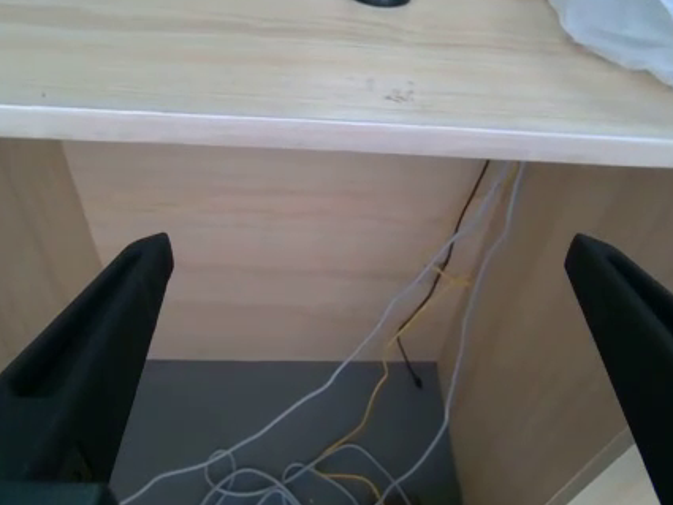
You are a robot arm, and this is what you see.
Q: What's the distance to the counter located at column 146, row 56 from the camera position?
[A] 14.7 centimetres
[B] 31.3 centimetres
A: [B]
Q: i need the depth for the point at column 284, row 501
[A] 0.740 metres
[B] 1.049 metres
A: [B]
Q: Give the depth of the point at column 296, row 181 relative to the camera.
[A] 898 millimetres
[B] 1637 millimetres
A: [A]
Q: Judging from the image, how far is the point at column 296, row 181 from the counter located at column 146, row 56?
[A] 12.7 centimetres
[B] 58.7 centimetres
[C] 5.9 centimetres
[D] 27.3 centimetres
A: [B]
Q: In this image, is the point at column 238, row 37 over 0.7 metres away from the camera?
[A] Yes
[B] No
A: [B]
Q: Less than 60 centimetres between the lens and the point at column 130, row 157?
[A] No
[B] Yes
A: [A]
